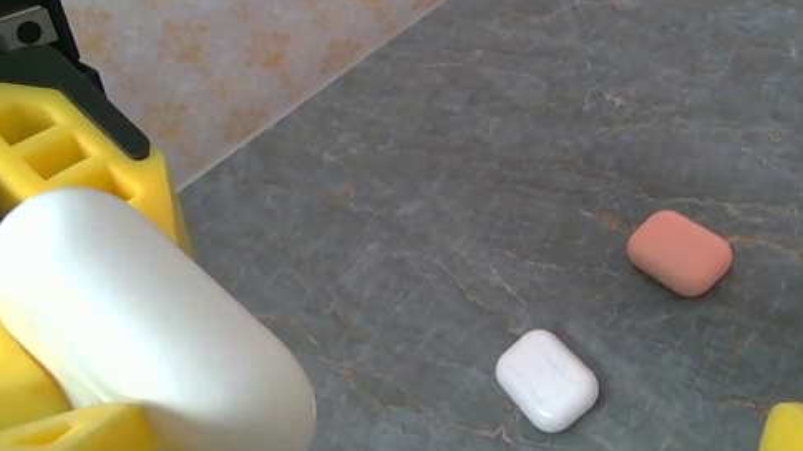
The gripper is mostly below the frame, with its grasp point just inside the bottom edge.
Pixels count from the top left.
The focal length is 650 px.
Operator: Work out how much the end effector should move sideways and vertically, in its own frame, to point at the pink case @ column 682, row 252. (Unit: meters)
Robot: 0.137 right / 0.134 down
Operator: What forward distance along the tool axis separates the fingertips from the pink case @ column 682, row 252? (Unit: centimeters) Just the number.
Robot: 26.9
